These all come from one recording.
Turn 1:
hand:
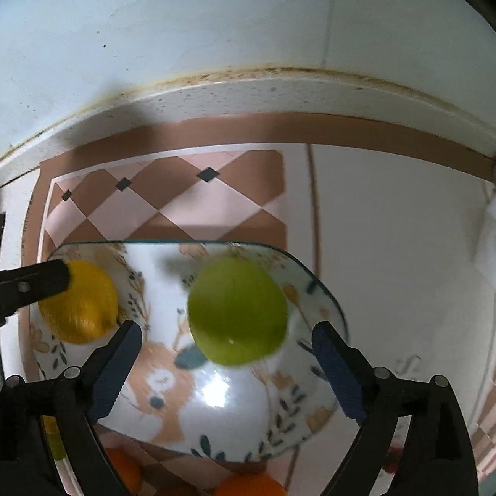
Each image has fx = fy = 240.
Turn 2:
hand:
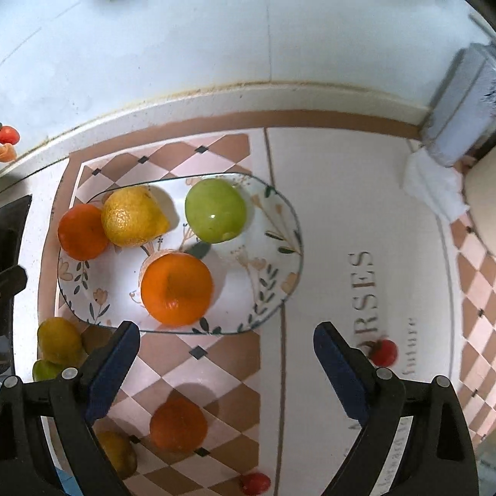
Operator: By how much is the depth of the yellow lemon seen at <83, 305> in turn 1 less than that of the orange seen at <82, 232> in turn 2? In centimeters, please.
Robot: 8.5 cm
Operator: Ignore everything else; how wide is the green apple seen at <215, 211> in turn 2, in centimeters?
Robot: approximately 5.4 cm
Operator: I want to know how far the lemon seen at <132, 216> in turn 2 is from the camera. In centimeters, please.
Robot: approximately 20.2 cm
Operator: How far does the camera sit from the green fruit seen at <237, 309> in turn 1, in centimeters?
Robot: approximately 11.3 cm
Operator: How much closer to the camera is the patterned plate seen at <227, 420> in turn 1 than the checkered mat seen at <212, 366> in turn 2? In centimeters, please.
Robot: 7.0 cm
